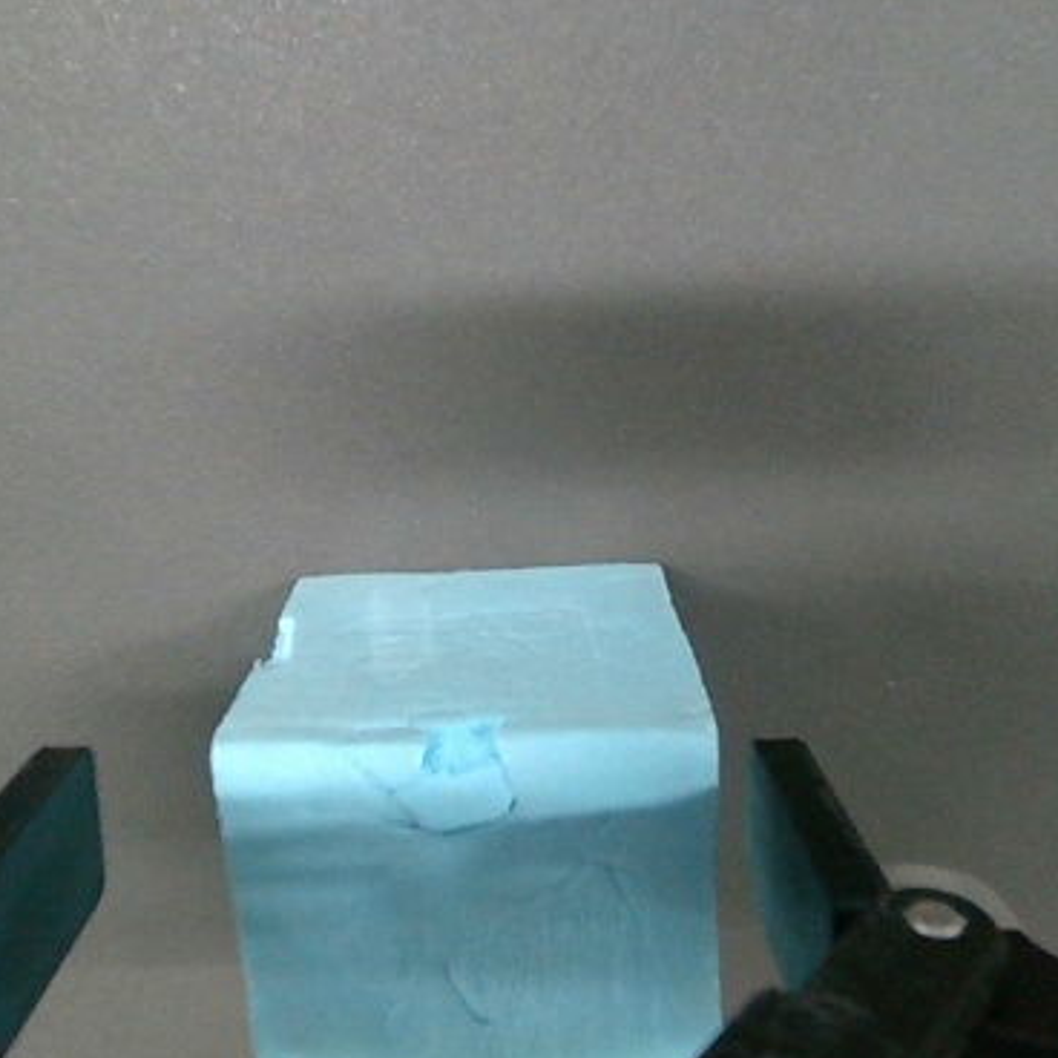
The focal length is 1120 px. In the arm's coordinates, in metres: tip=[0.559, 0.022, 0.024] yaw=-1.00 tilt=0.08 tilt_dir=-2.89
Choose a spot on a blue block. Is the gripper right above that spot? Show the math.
Blue block: at (464, 840)
Where the gripper would land: (427, 816)
Gap right in the image ≈ 0.008 m
Gap up in the image ≈ 0.014 m, after correcting for the viewing angle (in raw pixels, the point is below the landing spot)
Image right, in the arm's axes = (cos(yaw), sin(yaw)) = (cos(-1.00), sin(-1.00)) = (0.540, -0.841)
Image up, in the arm's axes = (-sin(yaw), cos(yaw)) = (0.841, 0.540)
Move = gap right * image right + gap up * image up = 0.008 * (0.540, -0.841) + 0.014 * (0.841, 0.540) = (0.016, 0.001) m
Target = tip + move = (0.559, 0.022) + (0.016, 0.001) = (0.575, 0.023) m
Distance to move = sqrt(0.016^2 + 0.001^2) = 0.016 m
Lined up (within 0.02 m)? 0.016 < 0.02, so yes
